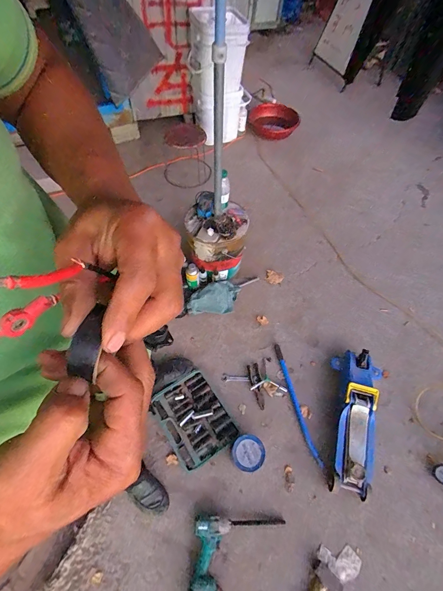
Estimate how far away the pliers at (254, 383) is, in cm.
128.3
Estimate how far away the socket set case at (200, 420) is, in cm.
119.7
